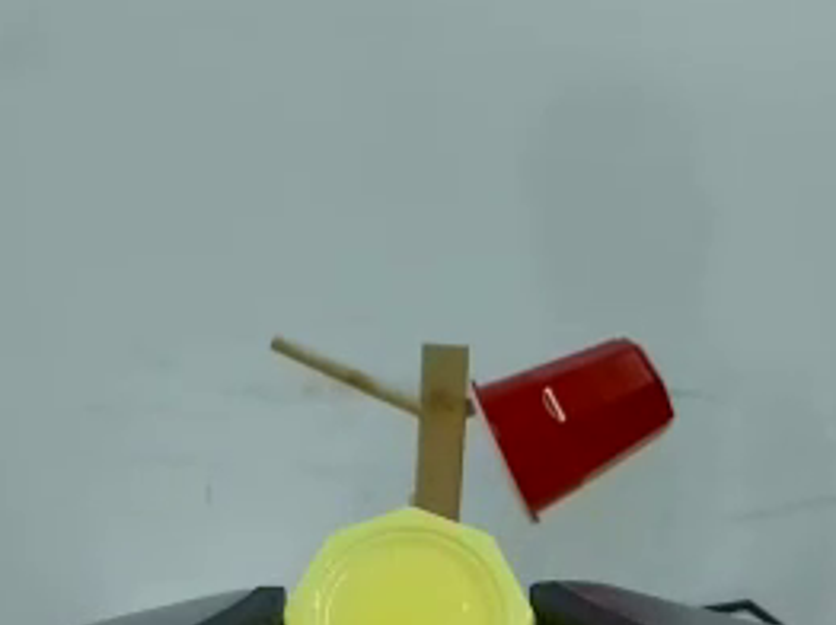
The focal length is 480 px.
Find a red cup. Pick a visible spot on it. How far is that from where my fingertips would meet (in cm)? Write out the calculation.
Where the fingertips would meet: pixel (429, 577), depth ≈ 11.0 cm
Red cup: pixel (566, 416), depth ≈ 19.1 cm
Forward = object depth - fingertip depth = 19.1 - 11.0 = 8.1 cm
Right of the fingertips ≈ 6.2 cm
Down from the fingertips ≈ -2.8 cm
Straight-line distance = √(forward² + right² + down²) = √(8.1² + 6.2² + (-2.8)²) = 10.6 cm
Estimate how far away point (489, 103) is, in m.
0.48
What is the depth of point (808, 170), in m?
0.51
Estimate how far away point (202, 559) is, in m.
0.47
